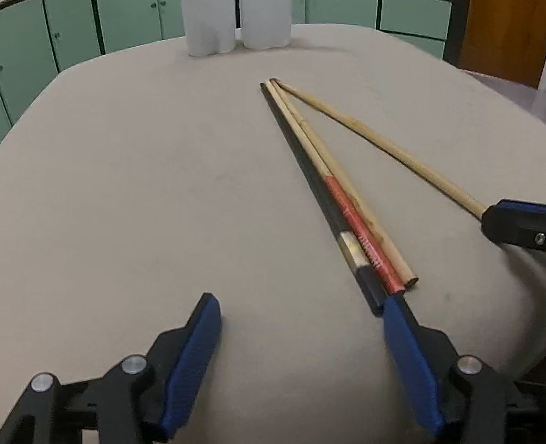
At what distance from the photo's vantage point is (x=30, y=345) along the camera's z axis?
0.377 feet

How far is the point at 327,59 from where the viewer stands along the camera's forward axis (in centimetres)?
35.9

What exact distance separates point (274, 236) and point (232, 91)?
0.19m

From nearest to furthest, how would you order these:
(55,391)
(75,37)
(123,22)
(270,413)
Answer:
(55,391), (270,413), (75,37), (123,22)

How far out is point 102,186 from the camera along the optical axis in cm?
19.6

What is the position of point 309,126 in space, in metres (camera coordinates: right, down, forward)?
(0.025, -0.066, 0.224)

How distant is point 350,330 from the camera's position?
12.0 cm

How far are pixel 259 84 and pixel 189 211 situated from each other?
18.4cm

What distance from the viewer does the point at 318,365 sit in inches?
4.35

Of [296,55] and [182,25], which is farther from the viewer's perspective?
[182,25]

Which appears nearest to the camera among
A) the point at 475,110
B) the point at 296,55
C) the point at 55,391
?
the point at 55,391

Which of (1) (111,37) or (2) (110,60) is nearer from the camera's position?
(2) (110,60)

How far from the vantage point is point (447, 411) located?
6.2 centimetres

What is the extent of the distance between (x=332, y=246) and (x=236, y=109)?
0.531ft

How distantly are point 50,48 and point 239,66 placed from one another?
1679 millimetres

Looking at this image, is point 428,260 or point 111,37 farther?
point 111,37

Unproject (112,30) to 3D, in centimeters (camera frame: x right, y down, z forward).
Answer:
(-102.7, -116.9, 165.5)

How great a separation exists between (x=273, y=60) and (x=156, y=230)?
11.13 inches

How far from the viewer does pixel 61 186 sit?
0.20 meters

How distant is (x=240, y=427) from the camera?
0.10 meters

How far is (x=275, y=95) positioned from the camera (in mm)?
267

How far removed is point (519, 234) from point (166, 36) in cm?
202.7

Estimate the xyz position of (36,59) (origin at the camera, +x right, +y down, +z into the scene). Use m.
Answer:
(-1.228, -0.810, 1.232)
